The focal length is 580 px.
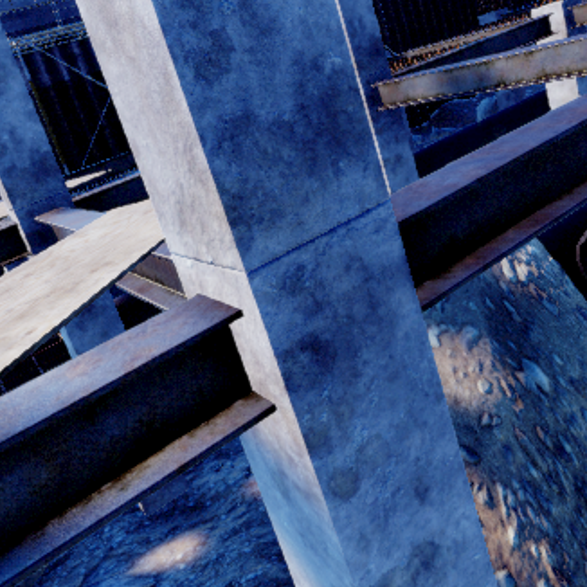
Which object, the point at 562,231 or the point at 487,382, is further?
the point at 562,231

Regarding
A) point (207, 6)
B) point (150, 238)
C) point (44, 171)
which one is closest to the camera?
point (207, 6)

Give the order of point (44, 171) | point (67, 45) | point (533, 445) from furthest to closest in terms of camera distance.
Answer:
point (67, 45) > point (44, 171) > point (533, 445)

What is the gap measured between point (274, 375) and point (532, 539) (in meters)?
3.29

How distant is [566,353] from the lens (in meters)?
5.35

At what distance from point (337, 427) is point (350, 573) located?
0.52m

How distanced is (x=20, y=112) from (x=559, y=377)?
5673mm

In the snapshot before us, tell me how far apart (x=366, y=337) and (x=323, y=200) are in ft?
1.64

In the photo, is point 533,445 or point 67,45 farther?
point 67,45

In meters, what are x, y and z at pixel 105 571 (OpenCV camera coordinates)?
(-2.36, 3.36, 7.47)

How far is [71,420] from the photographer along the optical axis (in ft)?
5.81

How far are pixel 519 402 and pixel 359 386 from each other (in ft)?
9.98

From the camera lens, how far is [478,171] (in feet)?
8.20

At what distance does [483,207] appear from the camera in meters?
2.67

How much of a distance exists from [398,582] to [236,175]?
160cm

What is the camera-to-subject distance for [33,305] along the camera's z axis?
8.49 ft

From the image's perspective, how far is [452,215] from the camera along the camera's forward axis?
2569 mm

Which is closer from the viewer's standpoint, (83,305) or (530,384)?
(83,305)

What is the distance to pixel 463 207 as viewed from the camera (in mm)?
2601

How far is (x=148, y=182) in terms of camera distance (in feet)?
6.74

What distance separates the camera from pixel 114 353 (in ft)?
6.07

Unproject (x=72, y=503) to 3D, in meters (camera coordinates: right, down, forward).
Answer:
(-0.69, 0.63, 1.82)

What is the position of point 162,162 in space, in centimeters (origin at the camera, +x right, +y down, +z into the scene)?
(-44, -44, 186)
